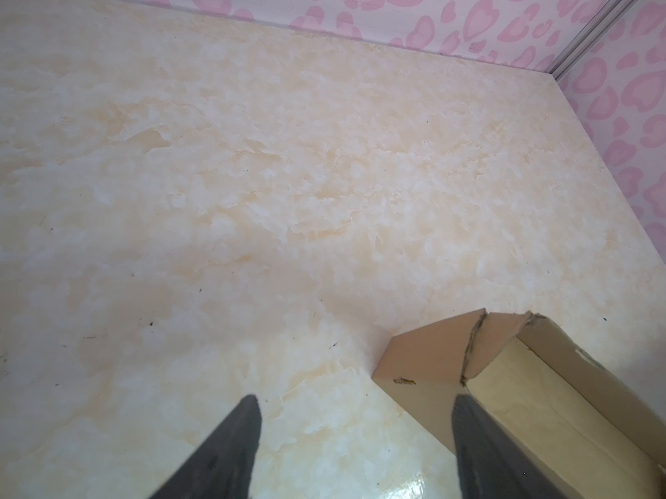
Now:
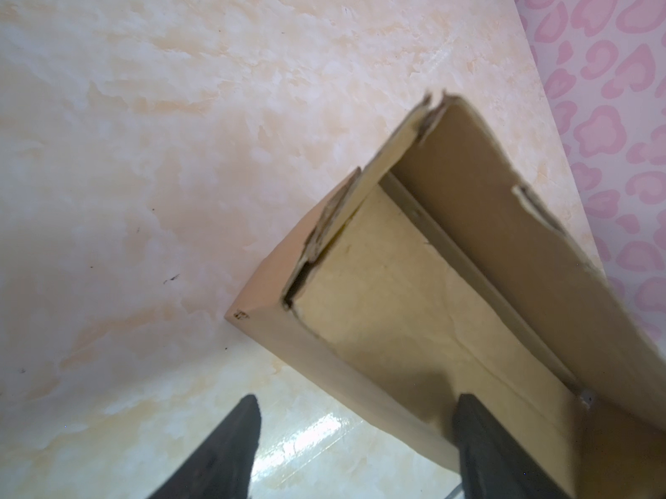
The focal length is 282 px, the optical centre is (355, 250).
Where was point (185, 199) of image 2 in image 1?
[337, 292]
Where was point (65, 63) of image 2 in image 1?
[276, 218]
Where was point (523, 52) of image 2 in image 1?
[576, 133]
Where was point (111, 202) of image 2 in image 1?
[301, 297]
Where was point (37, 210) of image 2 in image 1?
[268, 305]
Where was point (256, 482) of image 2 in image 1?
[391, 498]
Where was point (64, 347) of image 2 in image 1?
[283, 388]
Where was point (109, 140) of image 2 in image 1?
[298, 260]
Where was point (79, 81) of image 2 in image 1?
[283, 226]
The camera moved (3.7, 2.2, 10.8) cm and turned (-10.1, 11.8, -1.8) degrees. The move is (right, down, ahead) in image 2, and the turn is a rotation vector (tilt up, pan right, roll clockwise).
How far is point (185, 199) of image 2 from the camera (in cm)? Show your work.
In image 1: (337, 292)
Lens distortion: small
Without the rotation = (337, 292) rotated by (10.1, -11.8, 1.8) degrees = (277, 241)
Parallax in x = 277 - 185 = 92 px
Pixels from centre = 277 - 355 = -78 px
Depth = (focal length · move right - pixels from centre · move ahead) / parallax = (282 · 3.7 - (-78) · 10.8) / 92 = (1043.4 - (-842.4)) / 92 = 1885.8 / 92 = 20.5 cm
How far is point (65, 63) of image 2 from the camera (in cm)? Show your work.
In image 1: (276, 218)
Lens distortion: small, but non-square pixels can throw off triangulation
Depth by eye ≈ 18.7 cm
